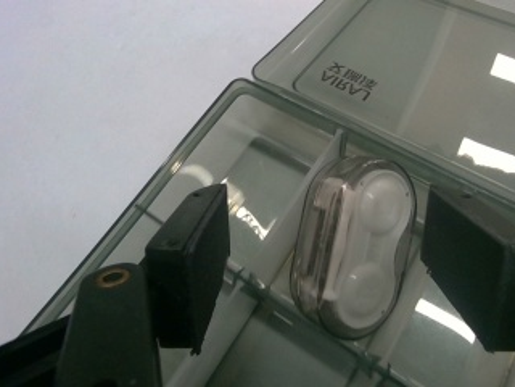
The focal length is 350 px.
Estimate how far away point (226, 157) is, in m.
0.171
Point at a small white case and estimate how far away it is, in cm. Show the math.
Location: (356, 242)
Opposite edges: (336, 334), (369, 157)
Size in the image = √((369 - 336)² + (334 - 157)²) = 180 px
Physical size ≈ 6.0 cm
Depth = focal length × physical size / size in the image = 350 × 6.0 / 180 = 11.7 cm
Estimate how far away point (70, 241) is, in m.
0.163
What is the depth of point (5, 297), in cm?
15.5
